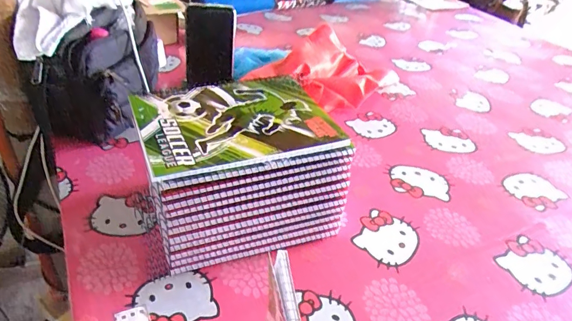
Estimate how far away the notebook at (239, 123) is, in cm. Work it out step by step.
Edges: (147, 166), (349, 137)
True size ≈ 21.4 cm
Size in pixels = sqrt((349 - 147)^2 + (166 - 137)^2) = 204 px
Focal length ≈ 420 px
Distance = focal length * true size / size in pixels = 420 * 21.4 / 204 = 44.1 cm
